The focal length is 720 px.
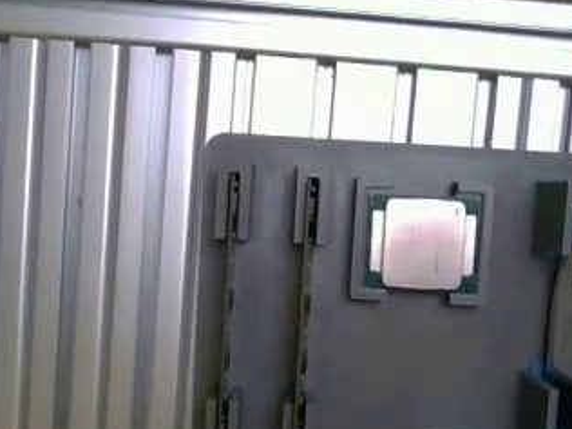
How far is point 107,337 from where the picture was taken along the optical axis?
1.162 ft

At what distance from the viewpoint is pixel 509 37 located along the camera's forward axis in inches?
14.00

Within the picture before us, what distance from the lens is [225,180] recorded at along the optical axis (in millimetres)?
324

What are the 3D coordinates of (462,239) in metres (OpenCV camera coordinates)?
(0.082, 0.012, 0.333)

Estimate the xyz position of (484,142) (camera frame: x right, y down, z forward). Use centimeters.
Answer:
(9.8, -3.5, 35.7)

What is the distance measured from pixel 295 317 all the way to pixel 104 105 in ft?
0.459

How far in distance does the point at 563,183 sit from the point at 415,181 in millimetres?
67

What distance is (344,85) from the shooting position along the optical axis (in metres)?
0.353

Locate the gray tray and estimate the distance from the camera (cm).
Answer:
(424, 388), 34.7 cm

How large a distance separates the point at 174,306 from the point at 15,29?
156mm

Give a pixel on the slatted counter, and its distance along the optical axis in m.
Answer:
[26, 270], 0.354 m

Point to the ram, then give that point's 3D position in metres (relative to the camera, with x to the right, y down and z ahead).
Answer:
(227, 315), at (-0.028, 0.049, 0.343)

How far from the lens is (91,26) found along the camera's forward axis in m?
0.352

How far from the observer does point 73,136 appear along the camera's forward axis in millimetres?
356

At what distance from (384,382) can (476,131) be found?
13.2cm

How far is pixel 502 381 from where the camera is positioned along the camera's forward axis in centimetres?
34.8

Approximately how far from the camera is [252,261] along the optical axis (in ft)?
1.135
